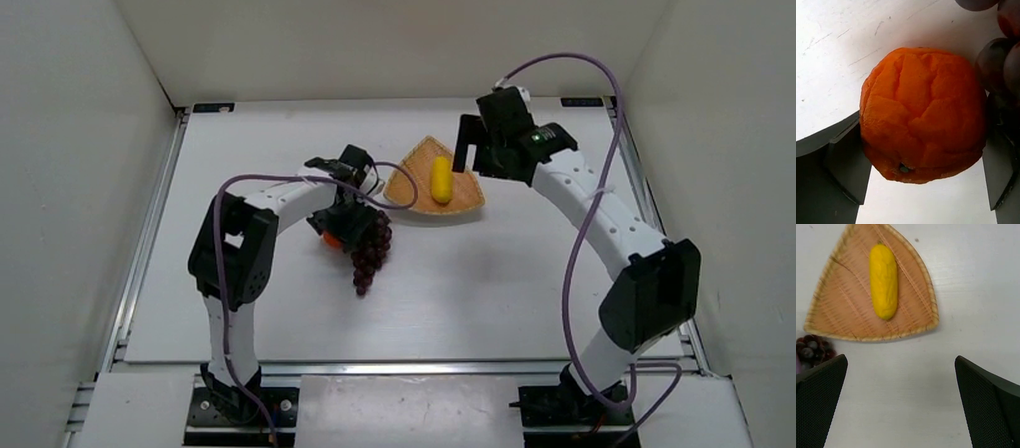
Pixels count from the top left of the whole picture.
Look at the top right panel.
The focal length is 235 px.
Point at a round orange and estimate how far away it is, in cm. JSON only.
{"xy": [924, 114], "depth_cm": 9.4}
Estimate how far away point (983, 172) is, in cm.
9.5
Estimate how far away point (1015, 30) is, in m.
0.077
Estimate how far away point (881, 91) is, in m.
0.100
